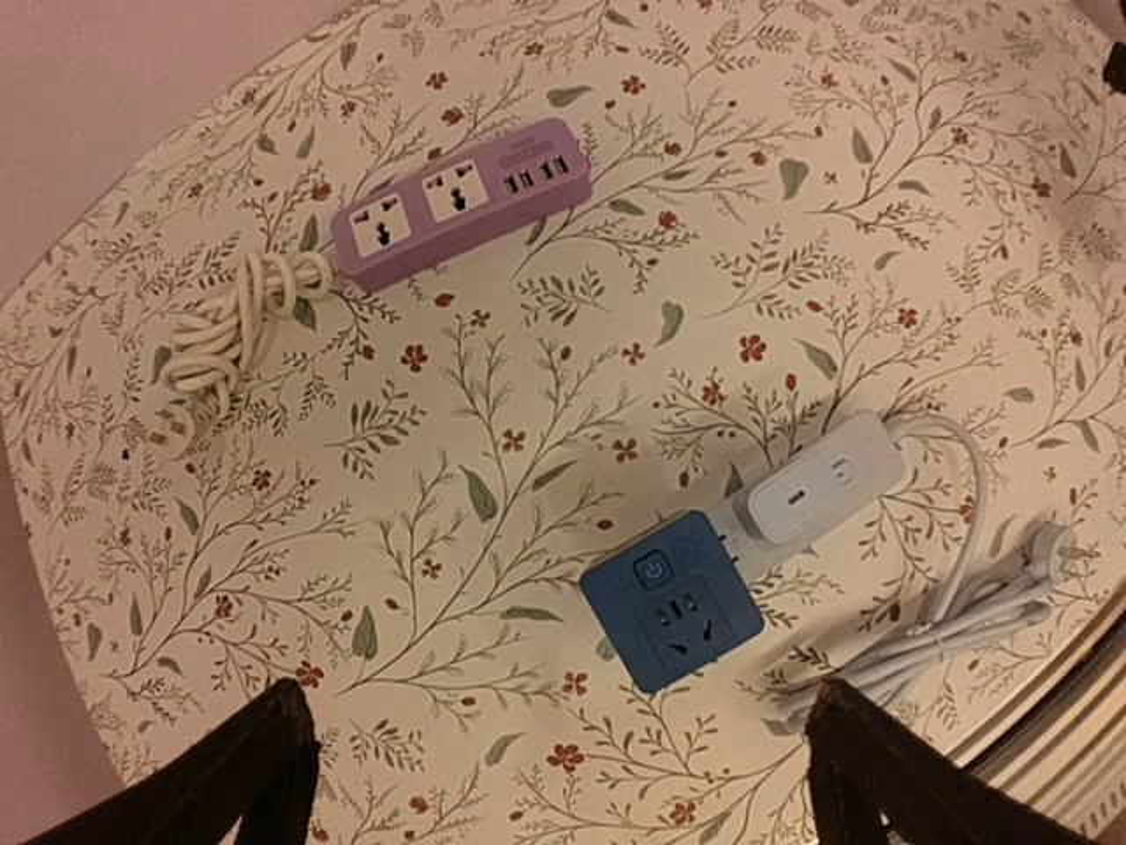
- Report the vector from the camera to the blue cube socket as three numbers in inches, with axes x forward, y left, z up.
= (9.0, -1.8, -2.9)
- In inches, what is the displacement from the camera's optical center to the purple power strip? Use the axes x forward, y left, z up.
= (13.0, 0.6, 5.5)
